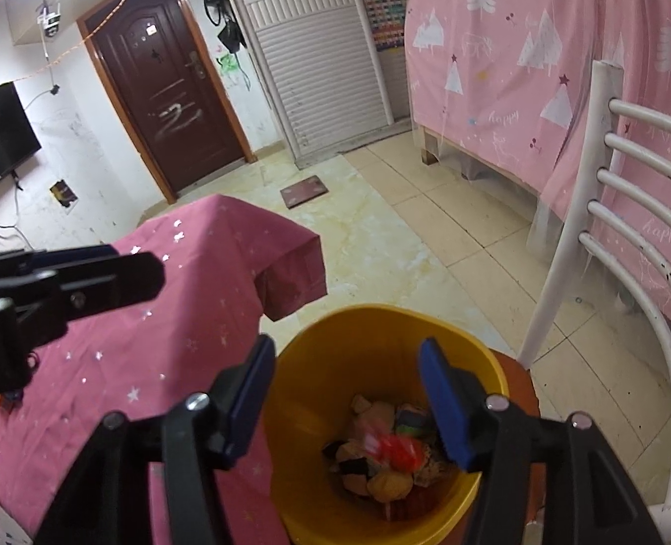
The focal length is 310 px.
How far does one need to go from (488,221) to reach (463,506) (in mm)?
1255

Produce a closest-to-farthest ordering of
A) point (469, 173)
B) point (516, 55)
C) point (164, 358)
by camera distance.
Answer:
point (164, 358) → point (516, 55) → point (469, 173)

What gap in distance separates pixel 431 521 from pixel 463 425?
0.315 metres

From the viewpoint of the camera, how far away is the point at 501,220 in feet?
3.857

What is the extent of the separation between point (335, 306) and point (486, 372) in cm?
92.4

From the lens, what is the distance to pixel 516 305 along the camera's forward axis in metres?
0.898

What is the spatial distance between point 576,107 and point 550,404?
883 mm

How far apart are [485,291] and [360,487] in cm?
84.3

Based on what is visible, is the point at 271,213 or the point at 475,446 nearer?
the point at 475,446

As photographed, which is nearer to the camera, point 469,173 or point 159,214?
point 469,173

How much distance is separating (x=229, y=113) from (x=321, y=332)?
2406mm

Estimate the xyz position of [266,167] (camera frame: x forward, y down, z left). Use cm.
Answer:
(226.7, -82.0, 54.6)

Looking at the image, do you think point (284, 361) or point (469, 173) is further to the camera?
point (469, 173)

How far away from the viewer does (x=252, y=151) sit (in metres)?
2.423

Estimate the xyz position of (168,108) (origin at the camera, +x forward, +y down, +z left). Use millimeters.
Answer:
(1968, -1330, 1383)

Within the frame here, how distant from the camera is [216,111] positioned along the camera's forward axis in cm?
213.1

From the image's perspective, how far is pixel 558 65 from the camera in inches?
22.88

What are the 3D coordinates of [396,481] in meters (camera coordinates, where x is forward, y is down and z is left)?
(0.314, 0.264, -0.075)

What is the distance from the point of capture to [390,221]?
1.380 m

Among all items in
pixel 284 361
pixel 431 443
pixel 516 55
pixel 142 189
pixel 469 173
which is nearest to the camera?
pixel 284 361

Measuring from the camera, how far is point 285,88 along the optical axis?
163.7cm

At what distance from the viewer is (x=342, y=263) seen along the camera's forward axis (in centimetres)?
127.8

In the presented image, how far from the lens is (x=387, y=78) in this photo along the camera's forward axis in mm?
1777
